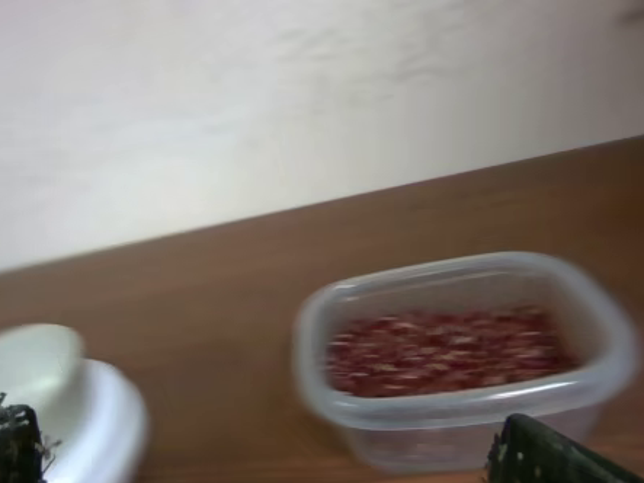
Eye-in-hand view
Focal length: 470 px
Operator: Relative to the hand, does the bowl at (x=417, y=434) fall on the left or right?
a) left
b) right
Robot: b) right
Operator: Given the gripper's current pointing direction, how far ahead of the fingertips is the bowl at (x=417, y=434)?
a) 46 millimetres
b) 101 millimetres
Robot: b) 101 millimetres
